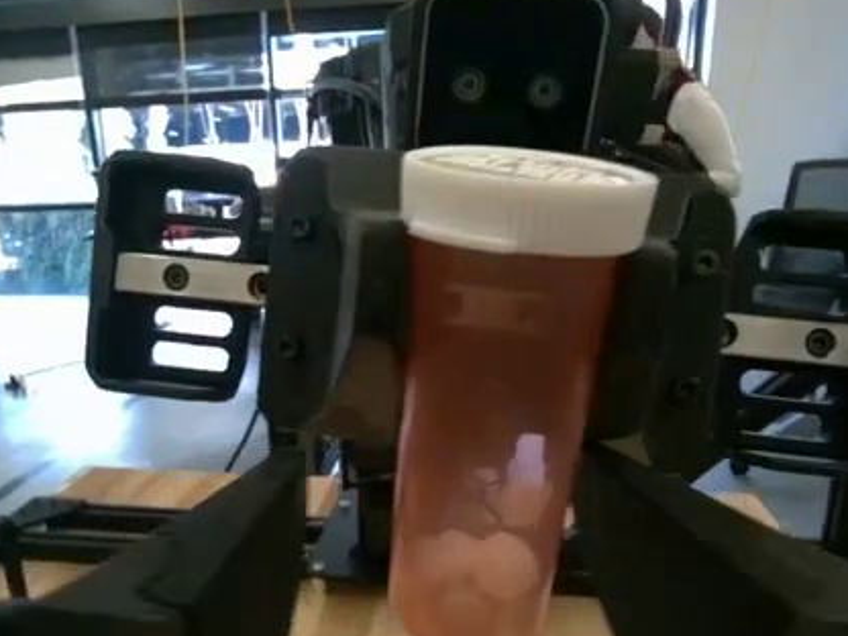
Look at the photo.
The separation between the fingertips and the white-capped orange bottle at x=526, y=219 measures 0.05 m.
